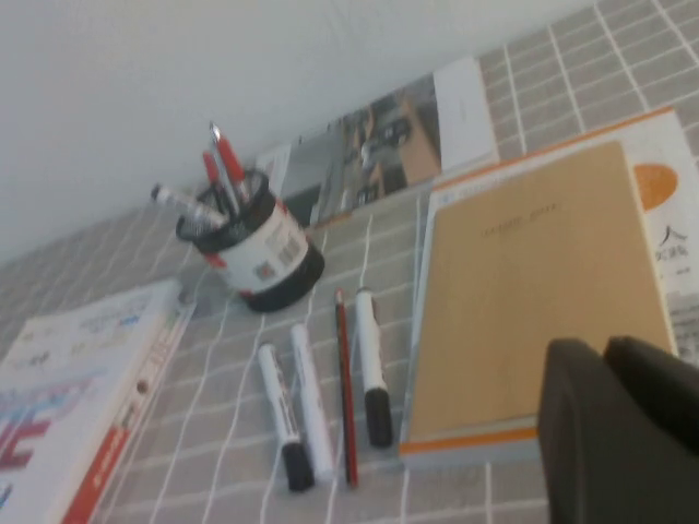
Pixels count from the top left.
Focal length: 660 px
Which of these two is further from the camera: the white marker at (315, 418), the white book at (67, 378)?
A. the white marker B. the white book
B
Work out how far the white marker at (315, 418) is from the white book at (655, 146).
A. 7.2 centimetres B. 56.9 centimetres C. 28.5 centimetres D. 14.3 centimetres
C
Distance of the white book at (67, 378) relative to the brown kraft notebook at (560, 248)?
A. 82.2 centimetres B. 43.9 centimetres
B
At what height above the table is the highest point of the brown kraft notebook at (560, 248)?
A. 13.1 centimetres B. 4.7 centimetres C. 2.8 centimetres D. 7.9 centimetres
C
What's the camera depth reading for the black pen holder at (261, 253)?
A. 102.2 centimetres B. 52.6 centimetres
B
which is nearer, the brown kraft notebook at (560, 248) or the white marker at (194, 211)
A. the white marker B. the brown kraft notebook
B
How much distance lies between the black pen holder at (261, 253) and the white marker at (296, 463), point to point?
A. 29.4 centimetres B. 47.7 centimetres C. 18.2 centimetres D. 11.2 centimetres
C
